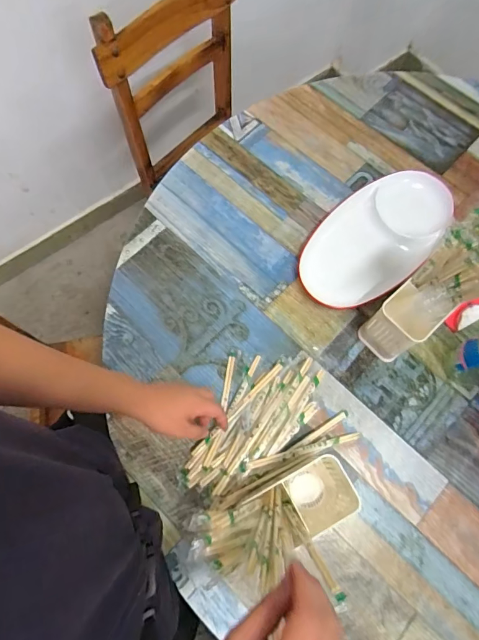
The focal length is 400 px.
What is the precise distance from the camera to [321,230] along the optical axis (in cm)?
71.7

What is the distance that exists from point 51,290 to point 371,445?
129.8 centimetres

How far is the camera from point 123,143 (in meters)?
1.290

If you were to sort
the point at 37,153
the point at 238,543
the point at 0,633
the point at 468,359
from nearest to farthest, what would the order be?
the point at 0,633 < the point at 238,543 < the point at 468,359 < the point at 37,153

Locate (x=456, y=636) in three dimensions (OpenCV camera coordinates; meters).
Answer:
(0.295, 0.430, 0.545)

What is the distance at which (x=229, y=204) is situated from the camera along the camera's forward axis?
76.4 cm

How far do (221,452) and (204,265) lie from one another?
327mm

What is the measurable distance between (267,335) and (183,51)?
0.717 metres

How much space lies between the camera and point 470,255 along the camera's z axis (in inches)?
18.86

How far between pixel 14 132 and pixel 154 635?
116.6 centimetres

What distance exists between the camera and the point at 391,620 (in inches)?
21.71

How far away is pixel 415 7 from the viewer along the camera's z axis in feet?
5.443

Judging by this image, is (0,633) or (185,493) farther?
(185,493)

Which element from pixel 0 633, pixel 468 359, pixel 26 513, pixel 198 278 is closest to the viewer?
pixel 0 633

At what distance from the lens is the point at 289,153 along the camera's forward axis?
31.68 inches

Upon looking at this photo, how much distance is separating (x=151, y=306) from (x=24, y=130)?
0.742m

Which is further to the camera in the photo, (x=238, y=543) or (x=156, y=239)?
(x=156, y=239)

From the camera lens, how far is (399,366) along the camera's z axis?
0.664 metres

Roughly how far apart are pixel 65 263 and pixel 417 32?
178.6 centimetres

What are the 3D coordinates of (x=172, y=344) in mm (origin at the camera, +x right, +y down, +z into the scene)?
(-115, 42, 683)

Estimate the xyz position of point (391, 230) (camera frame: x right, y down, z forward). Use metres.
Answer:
(0.281, -0.164, 0.740)

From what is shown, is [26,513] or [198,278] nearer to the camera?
[26,513]

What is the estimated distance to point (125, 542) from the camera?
37.7cm
